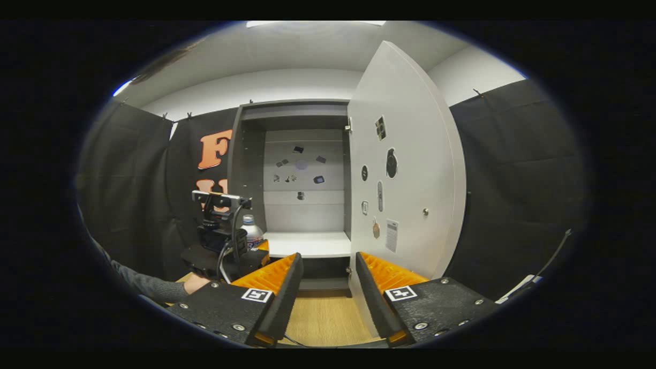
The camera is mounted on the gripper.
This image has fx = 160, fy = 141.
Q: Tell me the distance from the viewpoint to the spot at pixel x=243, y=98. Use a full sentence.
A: Measured from the camera, the spot at pixel x=243, y=98 is 949 millimeters away.
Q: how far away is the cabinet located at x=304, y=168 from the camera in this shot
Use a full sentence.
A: The cabinet located at x=304, y=168 appears at a camera distance of 751 millimeters.
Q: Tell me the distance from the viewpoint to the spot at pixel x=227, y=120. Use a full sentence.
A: The camera sees the spot at pixel x=227, y=120 at a depth of 904 millimeters.
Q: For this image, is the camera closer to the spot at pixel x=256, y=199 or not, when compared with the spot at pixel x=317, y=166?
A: yep
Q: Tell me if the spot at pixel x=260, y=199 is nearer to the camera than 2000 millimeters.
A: yep
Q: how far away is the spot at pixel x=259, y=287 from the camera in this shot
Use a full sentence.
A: The photo places the spot at pixel x=259, y=287 at a depth of 77 millimeters.
